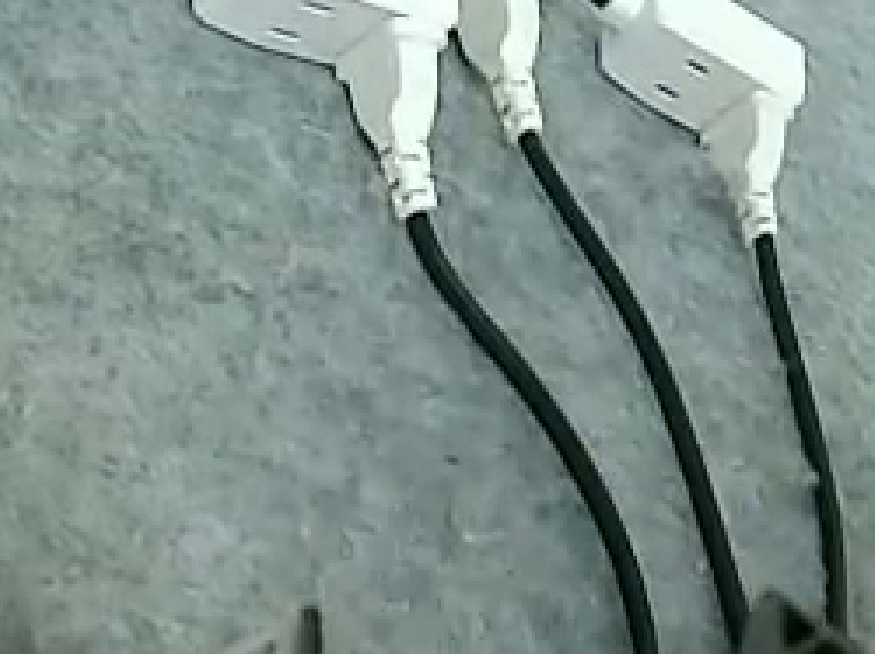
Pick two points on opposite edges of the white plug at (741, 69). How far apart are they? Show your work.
Real span ≈ 3.6 cm
Edge pixels: (681, 121), (785, 33)
Apparent span = √((785 - 681)² + (121 - 33)²) = 136 px
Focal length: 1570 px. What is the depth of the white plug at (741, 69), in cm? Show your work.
Distance from the camera = focal length · real span / apparent span = 1570 · 3.6 / 136 = 41.6 cm
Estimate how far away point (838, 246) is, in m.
0.450
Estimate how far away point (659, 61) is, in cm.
40.6
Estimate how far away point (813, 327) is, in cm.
41.4
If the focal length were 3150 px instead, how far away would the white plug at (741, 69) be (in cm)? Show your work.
Distance from the camera = focal length · real span / apparent span = 3150 · 3.6 / 136 = 83.4 cm
